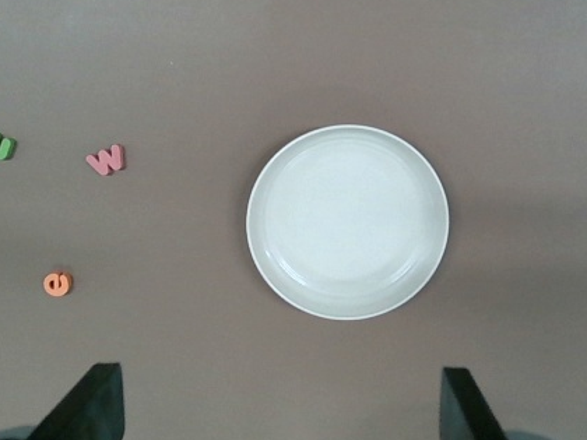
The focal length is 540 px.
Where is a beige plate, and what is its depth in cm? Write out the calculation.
Location: (347, 224)
Opposite edges: (246, 222), (449, 222)
Size in the image = 449 − 246 = 203 px
Actual size ≈ 20.0 cm
Depth = focal length × actual size ÷ size in the image = 540 × 20.0 ÷ 203 = 53.2 cm
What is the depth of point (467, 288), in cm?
56.9
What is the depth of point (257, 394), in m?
0.591
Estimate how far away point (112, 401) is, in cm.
14.5
